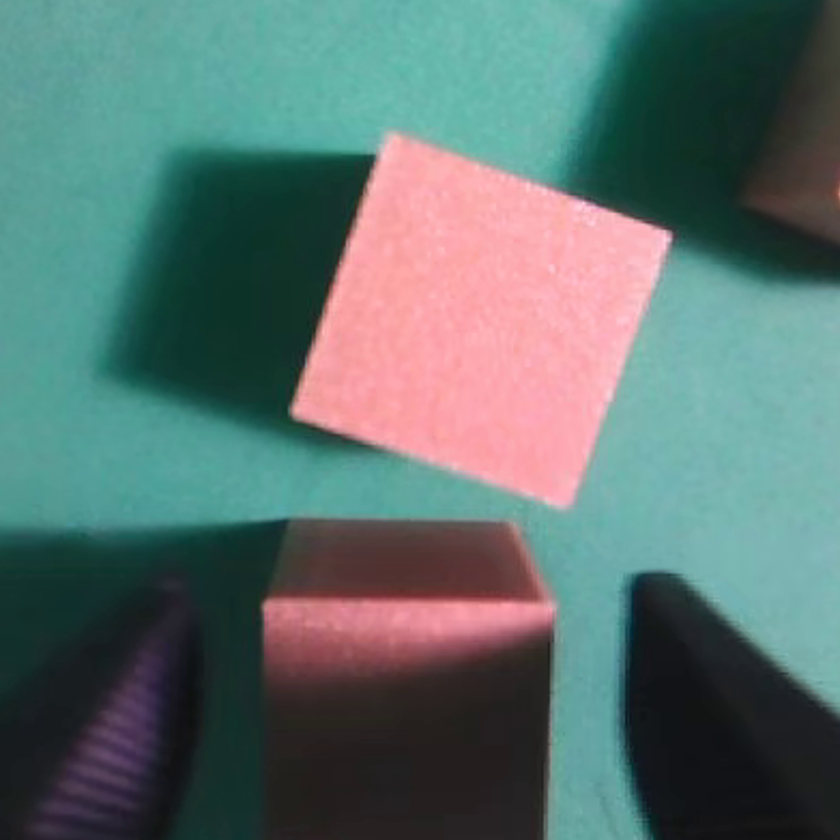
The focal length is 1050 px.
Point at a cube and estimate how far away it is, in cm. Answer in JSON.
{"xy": [407, 630], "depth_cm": 10.8}
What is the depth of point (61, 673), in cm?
9.1
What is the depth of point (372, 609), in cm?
10.7
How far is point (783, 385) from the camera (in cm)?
13.8
